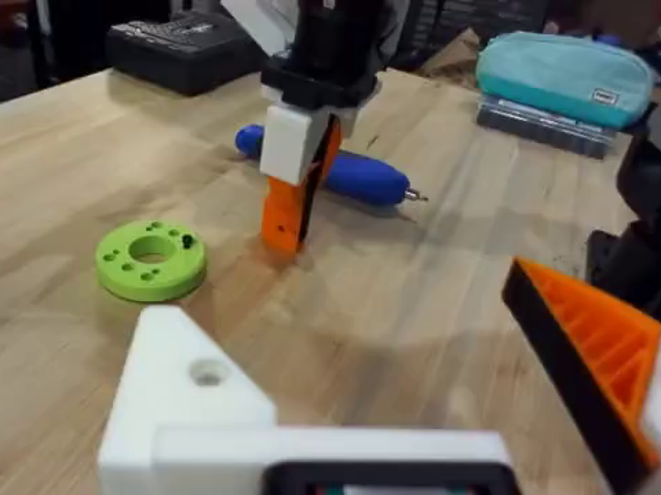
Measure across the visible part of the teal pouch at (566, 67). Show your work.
Actual size: about 11.0 cm
Endpoints: (555, 111), (575, 37)
Apparent size = sqrt((575 - 555)^2 + (111 - 37)^2) = 77 px
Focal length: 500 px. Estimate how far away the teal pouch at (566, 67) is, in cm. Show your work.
Depth = focal length * actual size / apparent size = 500 * 11.0 / 77 = 71.4 cm
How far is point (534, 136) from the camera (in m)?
0.740
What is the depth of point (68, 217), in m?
0.463
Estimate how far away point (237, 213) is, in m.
0.503
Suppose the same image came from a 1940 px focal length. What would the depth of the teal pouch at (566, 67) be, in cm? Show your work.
Depth = focal length * actual size / apparent size = 1940 * 11.0 / 77 = 277.1 cm
